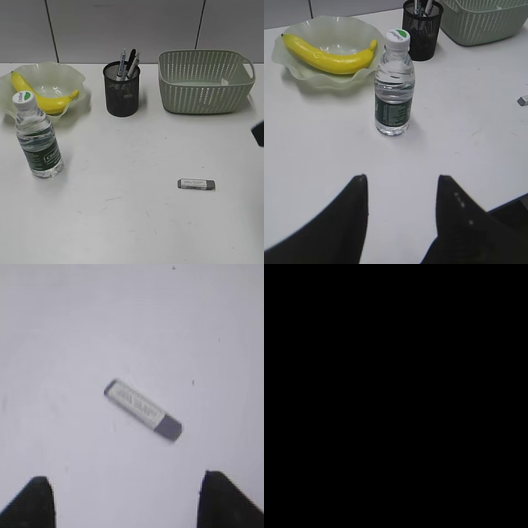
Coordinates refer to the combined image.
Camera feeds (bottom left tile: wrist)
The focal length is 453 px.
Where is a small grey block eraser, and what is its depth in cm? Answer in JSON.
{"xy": [144, 409], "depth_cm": 33.2}
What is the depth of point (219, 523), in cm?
9.9
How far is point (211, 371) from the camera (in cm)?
34.7
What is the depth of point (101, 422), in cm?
34.0
